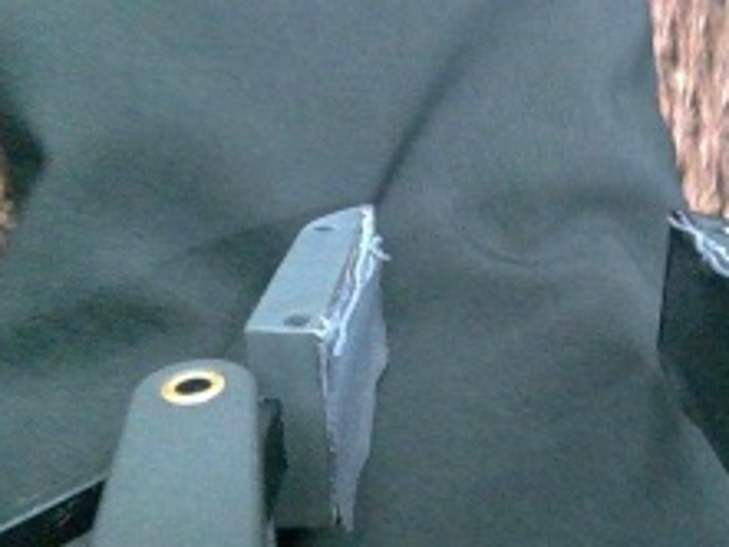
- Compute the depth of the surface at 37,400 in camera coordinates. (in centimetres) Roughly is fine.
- 14 cm
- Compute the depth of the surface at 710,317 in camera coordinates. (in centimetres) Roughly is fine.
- 9 cm
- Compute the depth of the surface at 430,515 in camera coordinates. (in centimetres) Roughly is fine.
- 14 cm
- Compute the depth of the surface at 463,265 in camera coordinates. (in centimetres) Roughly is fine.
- 16 cm
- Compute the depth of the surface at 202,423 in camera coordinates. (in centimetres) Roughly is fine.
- 7 cm
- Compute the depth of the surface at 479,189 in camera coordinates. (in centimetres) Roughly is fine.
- 17 cm
